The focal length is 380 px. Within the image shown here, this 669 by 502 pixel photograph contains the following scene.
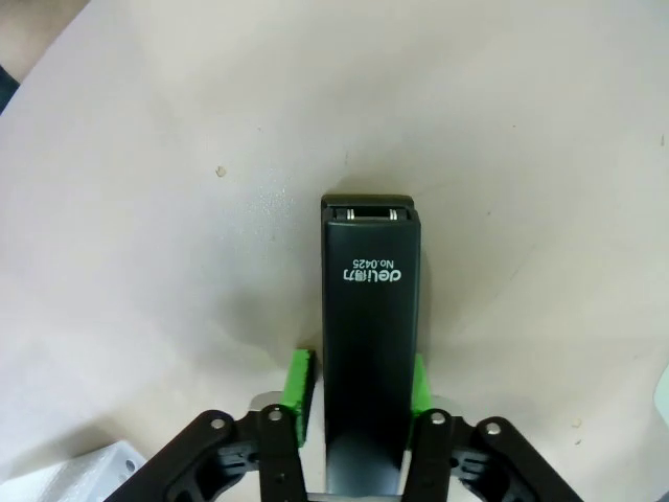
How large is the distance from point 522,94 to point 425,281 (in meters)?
0.08

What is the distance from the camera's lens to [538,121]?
0.12 metres

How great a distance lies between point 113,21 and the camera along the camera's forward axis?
0.11m

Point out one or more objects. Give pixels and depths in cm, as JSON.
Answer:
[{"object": "black stapler", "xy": [370, 324], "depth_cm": 10.5}]

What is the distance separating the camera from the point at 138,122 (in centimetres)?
12.5

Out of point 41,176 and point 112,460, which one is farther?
point 112,460

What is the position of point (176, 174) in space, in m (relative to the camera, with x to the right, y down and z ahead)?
(-0.061, -0.032, 0.133)

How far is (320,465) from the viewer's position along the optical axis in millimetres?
174

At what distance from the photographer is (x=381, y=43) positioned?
115 millimetres

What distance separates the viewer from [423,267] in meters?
0.14

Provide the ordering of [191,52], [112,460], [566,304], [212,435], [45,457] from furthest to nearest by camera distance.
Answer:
[45,457], [112,460], [566,304], [191,52], [212,435]

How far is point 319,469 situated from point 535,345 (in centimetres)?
12.4

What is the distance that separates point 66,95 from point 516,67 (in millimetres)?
181

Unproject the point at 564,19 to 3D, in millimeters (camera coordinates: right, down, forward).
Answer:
(89, -93, 106)

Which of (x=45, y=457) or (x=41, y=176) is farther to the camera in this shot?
(x=45, y=457)

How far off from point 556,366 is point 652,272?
0.07m

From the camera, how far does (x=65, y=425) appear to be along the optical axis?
191mm

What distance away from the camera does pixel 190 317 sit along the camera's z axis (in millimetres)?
155
